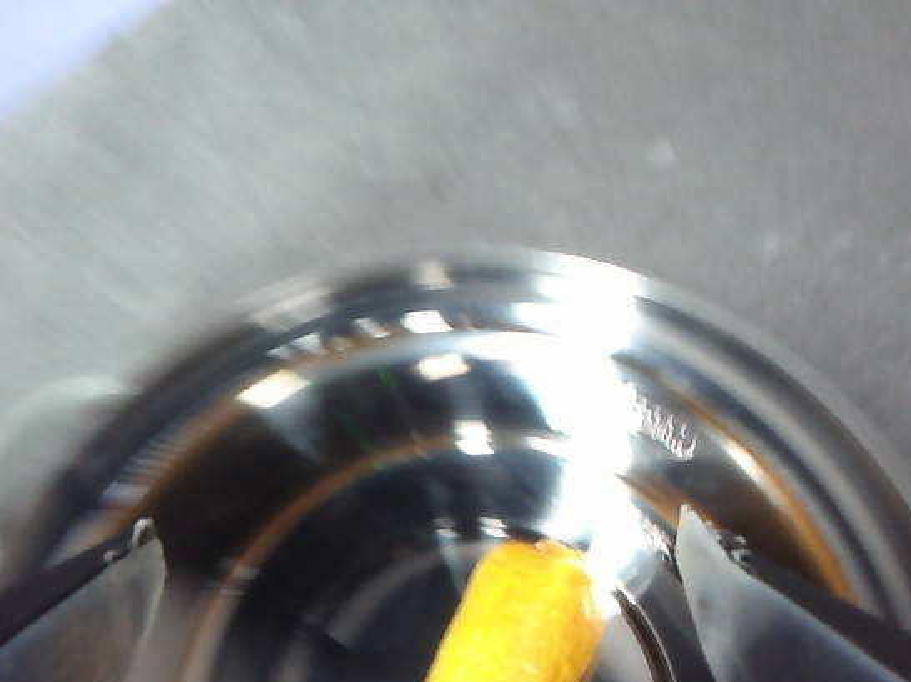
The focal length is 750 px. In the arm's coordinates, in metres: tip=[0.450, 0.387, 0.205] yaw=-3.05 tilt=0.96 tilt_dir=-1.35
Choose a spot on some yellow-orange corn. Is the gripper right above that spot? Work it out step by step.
Yellow-orange corn: at (513, 651)
Going straight down, the gripper lands at: (481, 668)
Offset right in the image ≈ 0.008 m
Offset up in the image ≈ 0.004 m
Image right, in the arm's axes = (cos(yaw), sin(yaw)) = (cos(-3.05), sin(-3.05)) = (-0.996, -0.091)
Image up, in the arm's axes = (-sin(yaw), cos(yaw)) = (0.091, -0.996)
Move = offset right × image right + offset up × image up = 0.008 × (-0.996, -0.091) + 0.004 × (0.091, -0.996) = (-0.008, -0.005) m
Target = tip + move = (0.450, 0.387) + (-0.008, -0.005) = (0.442, 0.382) m
Length of the move = √((-0.008)² + (-0.005)²) = 0.009 m
Lined up (within 0.02 m)? 0.009 < 0.02, so yes
